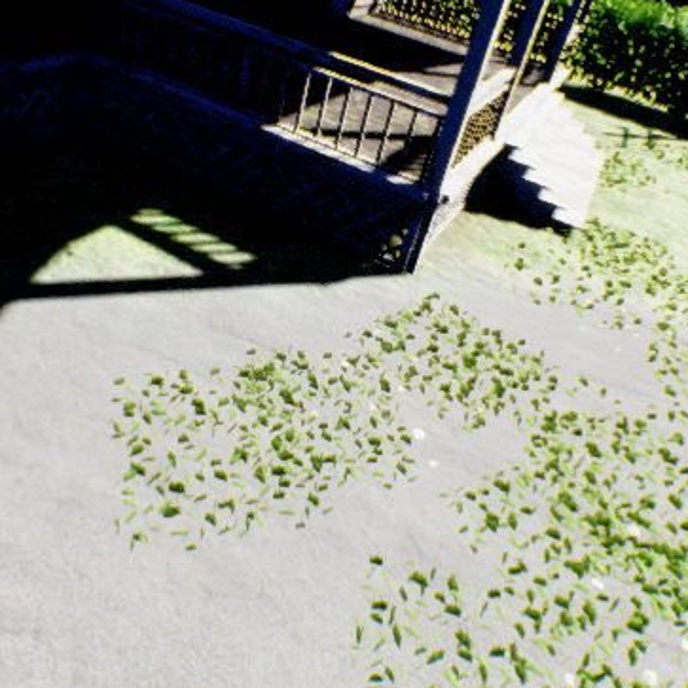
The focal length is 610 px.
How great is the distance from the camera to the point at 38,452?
4163 millimetres

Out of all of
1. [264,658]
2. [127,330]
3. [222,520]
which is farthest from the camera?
[127,330]

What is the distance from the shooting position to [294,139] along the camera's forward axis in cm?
656

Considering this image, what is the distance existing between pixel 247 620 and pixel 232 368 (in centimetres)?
201

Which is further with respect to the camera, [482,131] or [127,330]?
[482,131]

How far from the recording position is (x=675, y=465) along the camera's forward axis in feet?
18.2

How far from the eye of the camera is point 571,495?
16.1 feet

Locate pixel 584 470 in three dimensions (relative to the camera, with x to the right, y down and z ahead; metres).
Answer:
(1.95, 0.98, 5.18)

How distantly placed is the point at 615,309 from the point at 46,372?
20.4 feet

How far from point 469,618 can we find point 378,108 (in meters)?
6.65

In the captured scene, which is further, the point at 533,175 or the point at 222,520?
the point at 533,175

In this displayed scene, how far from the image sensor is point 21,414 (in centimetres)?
435

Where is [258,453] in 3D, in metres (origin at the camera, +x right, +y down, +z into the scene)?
(-0.62, 0.76, 4.57)

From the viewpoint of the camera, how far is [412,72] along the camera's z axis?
1049 cm

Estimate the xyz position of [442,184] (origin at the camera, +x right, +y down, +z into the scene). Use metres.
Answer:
(1.04, -1.70, 6.20)

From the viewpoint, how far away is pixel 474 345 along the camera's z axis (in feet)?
20.3

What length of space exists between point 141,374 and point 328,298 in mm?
2112

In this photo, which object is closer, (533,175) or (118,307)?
(118,307)

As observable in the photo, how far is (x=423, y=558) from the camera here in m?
4.28

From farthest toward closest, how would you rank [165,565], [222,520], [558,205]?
1. [558,205]
2. [222,520]
3. [165,565]

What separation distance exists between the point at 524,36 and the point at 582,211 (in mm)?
3044

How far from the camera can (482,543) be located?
447 centimetres

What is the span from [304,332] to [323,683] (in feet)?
9.48
